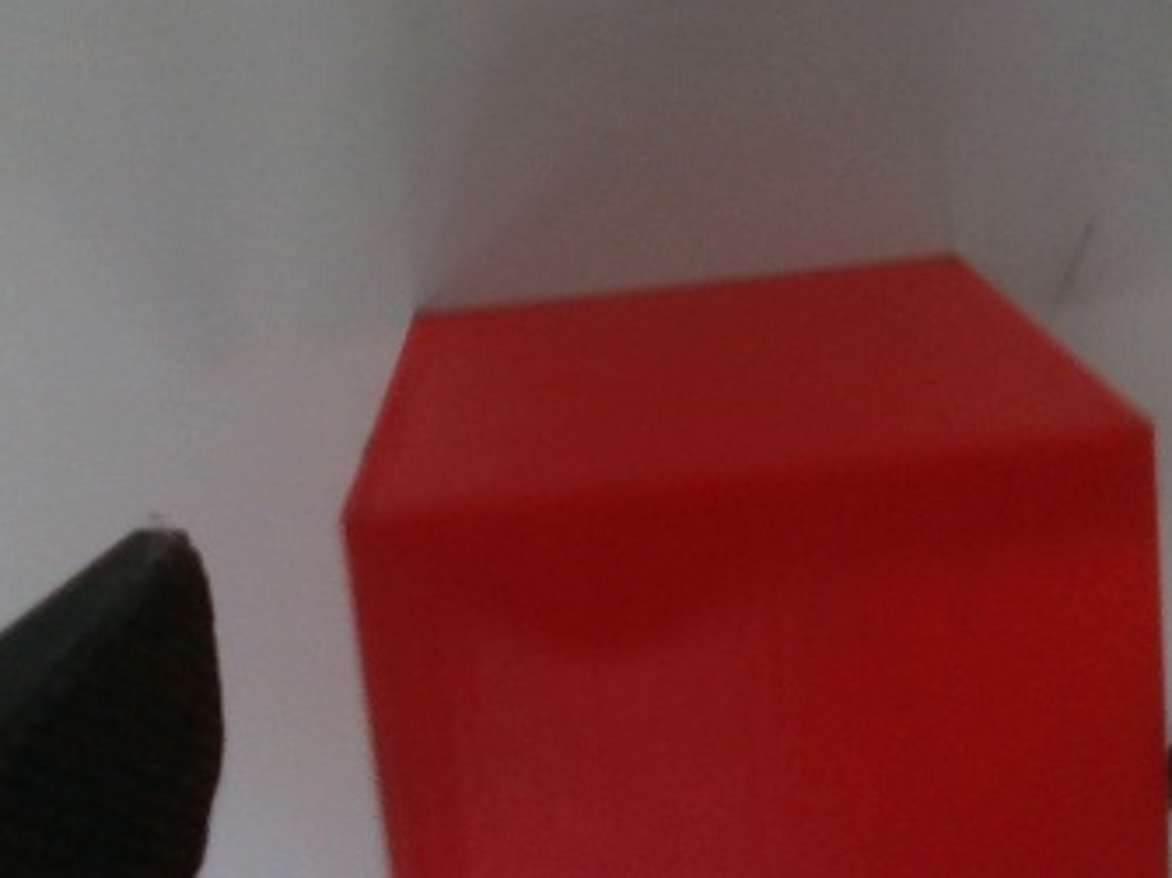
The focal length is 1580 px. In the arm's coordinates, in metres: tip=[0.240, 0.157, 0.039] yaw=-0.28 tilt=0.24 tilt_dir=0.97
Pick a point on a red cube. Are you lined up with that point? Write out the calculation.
Red cube: at (757, 564)
Spot straight below the gripper: (683, 683)
Gap right in the image ≈ 0.002 m
Gap up in the image ≈ 0.014 m
Image right, in the arm's axes = (cos(yaw), sin(yaw)) = (cos(-0.28), sin(-0.28)) = (0.961, -0.276)
Image up, in the arm's axes = (-sin(yaw), cos(yaw)) = (0.276, 0.961)
Move = gap right × image right + gap up × image up = 0.002 × (0.961, -0.276) + 0.014 × (0.276, 0.961) = (0.006, 0.013) m
New position = tip + move = (0.240, 0.157) + (0.006, 0.013) = (0.246, 0.170) m
Length of the move = √(0.006² + 0.013²) = 0.014 m
Lined up (within 0.02 m)? 0.014 < 0.02, so yes
